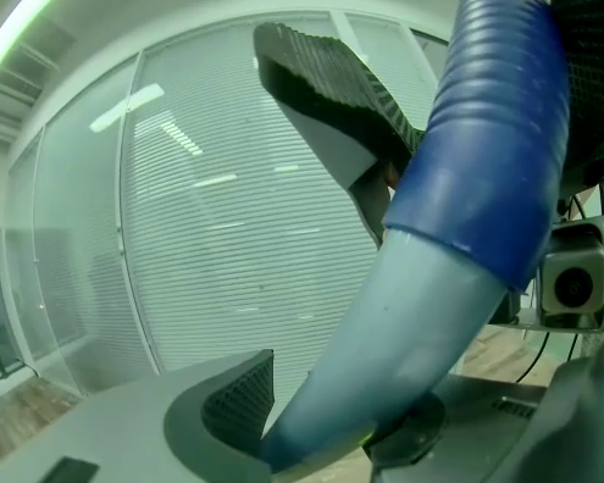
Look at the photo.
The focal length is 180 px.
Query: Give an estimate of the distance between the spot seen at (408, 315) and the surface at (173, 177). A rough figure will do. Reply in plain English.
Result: About 38 inches.
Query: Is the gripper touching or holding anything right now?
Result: It seems to have a thick tube-like object, pale blue with a dark blue ribbed end, between its jaws.
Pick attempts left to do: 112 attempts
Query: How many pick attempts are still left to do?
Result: There are 112 attempts left to do.
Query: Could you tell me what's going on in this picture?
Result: A close-up wrist view shows grey gripper parts around a large two-tone blue object, with glass panels and blinds behind and a small camera-like device at the right.
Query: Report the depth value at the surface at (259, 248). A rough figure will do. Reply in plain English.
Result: Maybe 30 inches.
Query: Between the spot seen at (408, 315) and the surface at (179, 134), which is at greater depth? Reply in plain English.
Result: The surface at (179, 134) is further.
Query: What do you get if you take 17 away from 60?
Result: It's 43.
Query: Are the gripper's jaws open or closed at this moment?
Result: The jaws look apart, with the blue object between them.
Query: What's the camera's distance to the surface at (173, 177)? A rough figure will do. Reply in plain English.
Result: Close to 29 inches.
